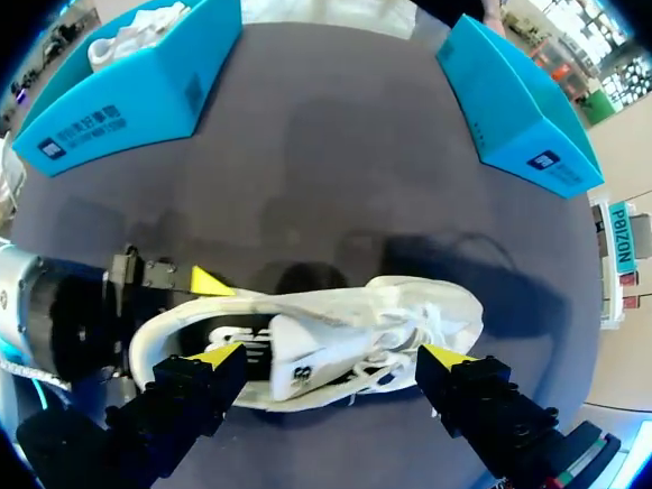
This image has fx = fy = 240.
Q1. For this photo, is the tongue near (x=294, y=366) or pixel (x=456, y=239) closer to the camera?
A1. The tongue near (x=294, y=366)

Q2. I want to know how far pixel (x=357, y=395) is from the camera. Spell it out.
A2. Eight inches

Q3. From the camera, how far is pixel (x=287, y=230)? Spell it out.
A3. Nine inches

